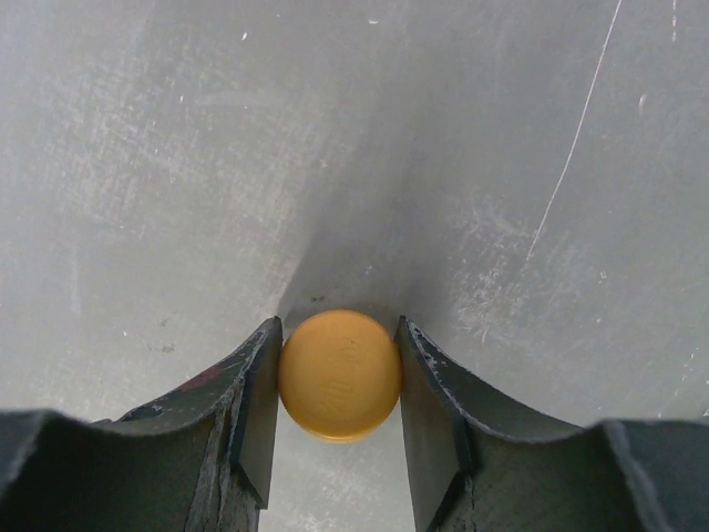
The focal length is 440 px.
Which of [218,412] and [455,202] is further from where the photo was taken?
[455,202]

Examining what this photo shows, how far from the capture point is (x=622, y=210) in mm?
134

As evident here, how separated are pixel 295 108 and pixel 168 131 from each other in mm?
42

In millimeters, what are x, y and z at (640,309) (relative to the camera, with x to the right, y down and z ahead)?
(95, 13, 142)

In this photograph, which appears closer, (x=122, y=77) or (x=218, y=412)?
(x=218, y=412)

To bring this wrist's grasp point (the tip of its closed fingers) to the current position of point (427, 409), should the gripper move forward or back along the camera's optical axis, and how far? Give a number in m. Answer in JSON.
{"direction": "back", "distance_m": 0.057}

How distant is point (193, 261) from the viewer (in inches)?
5.97

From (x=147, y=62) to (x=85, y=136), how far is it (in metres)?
0.03

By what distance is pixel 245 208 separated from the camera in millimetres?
145

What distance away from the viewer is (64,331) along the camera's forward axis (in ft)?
0.54

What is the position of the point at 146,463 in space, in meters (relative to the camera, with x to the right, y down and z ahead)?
(-0.023, 0.021, 0.047)

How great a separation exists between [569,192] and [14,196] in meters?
0.19

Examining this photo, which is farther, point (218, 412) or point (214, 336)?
point (214, 336)

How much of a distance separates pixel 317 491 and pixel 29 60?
18.4 centimetres

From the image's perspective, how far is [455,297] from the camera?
5.77 inches

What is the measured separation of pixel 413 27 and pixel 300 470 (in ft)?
0.53

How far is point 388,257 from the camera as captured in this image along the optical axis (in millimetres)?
145

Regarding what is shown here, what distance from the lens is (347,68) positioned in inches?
5.11

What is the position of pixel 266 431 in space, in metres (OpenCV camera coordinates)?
(-0.021, 0.038, 0.102)

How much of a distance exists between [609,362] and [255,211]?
0.431ft

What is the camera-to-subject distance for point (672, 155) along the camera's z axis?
128mm

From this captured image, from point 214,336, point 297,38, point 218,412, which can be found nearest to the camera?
point 218,412

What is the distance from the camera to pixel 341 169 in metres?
0.14

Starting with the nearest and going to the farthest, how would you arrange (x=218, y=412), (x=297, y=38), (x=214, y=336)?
(x=218, y=412) → (x=297, y=38) → (x=214, y=336)

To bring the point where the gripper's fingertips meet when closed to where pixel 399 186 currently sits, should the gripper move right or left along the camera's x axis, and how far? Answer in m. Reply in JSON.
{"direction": "right", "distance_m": 0.018}

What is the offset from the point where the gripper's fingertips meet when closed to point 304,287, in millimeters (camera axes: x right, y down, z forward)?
(-14, -14, 2)

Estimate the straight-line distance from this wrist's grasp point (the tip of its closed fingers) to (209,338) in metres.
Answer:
0.05
